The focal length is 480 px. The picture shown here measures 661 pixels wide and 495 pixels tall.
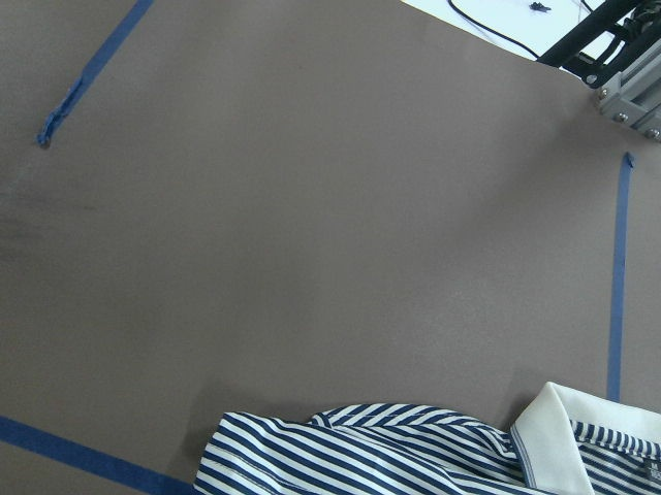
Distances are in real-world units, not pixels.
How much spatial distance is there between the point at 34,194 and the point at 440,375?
10.36 inches

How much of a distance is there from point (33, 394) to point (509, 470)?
260 millimetres

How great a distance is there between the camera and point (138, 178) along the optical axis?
0.971ft

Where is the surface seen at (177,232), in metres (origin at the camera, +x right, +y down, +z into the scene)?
(-0.092, -0.011, 0.289)

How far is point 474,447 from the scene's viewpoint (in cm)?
27.6

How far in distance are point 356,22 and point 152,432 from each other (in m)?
0.336

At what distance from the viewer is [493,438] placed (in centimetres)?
27.6

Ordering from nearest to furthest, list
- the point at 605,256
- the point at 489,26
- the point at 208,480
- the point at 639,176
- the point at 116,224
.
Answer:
the point at 208,480 → the point at 116,224 → the point at 605,256 → the point at 639,176 → the point at 489,26

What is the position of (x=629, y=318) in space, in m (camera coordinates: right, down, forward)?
(0.216, 0.049, 0.347)

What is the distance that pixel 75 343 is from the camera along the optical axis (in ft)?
0.828

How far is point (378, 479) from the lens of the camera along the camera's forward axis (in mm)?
249

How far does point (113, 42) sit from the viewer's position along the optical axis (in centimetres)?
32.9

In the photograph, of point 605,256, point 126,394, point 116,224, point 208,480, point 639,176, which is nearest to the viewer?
point 208,480

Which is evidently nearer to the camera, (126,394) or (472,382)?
(126,394)

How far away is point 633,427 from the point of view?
12.05 inches

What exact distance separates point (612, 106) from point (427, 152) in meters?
0.183

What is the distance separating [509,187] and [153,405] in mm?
287

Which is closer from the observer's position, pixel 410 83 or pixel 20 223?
pixel 20 223

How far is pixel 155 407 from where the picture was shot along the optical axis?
0.250 meters

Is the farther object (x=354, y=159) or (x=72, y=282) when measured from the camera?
(x=354, y=159)

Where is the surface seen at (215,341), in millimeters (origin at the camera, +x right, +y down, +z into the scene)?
(-65, 52, 270)

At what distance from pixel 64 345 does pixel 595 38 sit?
0.555 m

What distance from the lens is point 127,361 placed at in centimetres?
25.5
